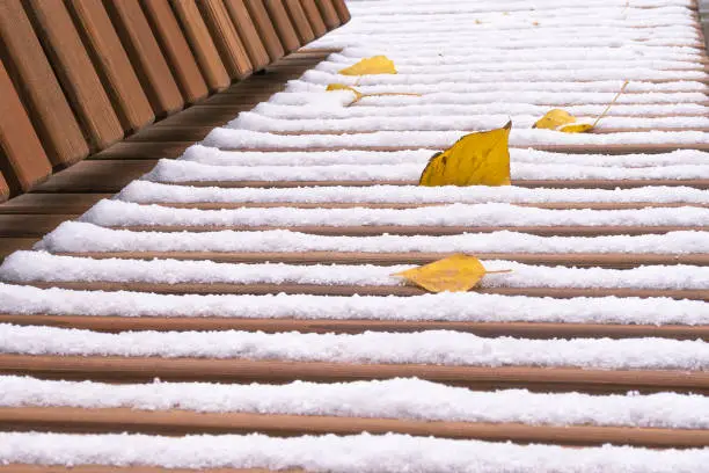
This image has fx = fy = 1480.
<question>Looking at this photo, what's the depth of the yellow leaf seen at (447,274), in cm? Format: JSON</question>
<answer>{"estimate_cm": 102.2}</answer>
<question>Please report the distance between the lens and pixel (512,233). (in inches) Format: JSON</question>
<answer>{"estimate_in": 42.8}</answer>
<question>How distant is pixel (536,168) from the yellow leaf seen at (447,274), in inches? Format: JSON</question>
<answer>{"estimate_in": 10.0}</answer>
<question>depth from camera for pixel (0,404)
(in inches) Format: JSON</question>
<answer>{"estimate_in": 35.0}</answer>
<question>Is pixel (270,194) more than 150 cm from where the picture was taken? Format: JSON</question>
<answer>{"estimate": false}</answer>
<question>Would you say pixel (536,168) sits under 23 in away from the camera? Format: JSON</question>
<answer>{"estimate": false}</answer>
